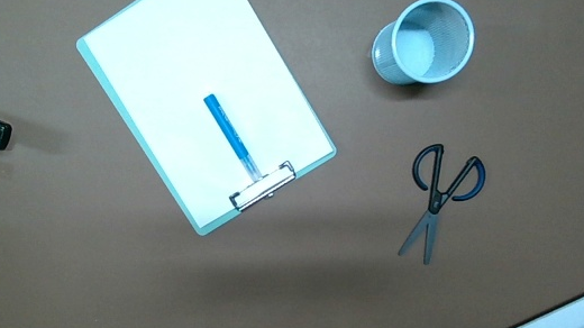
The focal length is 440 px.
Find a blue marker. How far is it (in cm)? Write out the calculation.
Position in the image: (211, 100)
Edges: (208, 96), (257, 179)
Size in the image = sqrt((257 - 208)^2 + (179 - 96)^2) = 96 px
Real size: about 12.7 cm
Distance from the camera = focal length * real size / size in the image = 440 * 12.7 / 96 = 58.2 cm
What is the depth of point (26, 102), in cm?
58.9
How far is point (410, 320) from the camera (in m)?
0.61
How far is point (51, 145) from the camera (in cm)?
59.6
